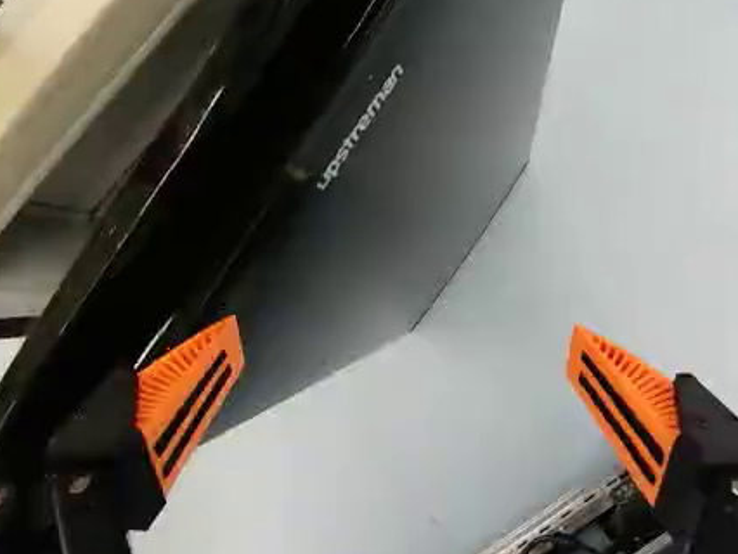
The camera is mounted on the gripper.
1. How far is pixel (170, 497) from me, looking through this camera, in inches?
roughly 43.7 in
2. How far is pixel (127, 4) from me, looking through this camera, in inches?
roughly 6.6 in
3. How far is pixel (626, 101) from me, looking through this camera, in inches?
roughly 31.3 in
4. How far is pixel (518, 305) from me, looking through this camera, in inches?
roughly 33.8 in
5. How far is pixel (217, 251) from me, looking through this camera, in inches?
roughly 7.1 in
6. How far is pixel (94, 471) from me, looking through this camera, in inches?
roughly 4.5 in
